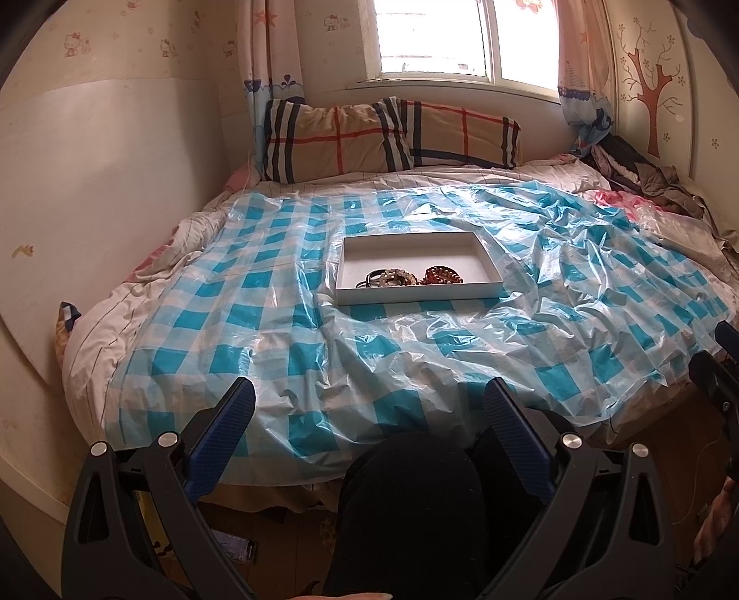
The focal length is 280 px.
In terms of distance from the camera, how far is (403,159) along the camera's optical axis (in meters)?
1.10

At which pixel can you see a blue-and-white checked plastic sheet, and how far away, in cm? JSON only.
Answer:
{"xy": [324, 351], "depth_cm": 37.8}

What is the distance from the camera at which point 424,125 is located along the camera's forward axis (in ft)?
3.48

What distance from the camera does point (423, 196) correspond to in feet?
2.91

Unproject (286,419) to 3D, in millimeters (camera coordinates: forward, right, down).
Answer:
(310, -97, 142)

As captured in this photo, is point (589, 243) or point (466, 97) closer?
point (589, 243)

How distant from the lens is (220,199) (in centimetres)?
102.1

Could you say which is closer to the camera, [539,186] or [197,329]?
[197,329]

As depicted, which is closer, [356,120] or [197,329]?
[197,329]

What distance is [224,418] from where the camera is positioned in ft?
0.27

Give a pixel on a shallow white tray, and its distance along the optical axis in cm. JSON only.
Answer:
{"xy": [416, 252], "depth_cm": 59.6}

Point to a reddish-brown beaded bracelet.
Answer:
(441, 275)

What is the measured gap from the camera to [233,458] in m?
0.28

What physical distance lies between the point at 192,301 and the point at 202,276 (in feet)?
0.33

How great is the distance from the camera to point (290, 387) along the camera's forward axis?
336mm

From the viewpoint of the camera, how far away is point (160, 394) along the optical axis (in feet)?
1.00

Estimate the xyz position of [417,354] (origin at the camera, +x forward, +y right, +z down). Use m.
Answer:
(0.336, 0.060, 0.065)

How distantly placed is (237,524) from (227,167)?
5.017 ft

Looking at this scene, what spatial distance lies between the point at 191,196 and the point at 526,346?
48.67 inches

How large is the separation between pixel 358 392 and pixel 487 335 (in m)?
0.19
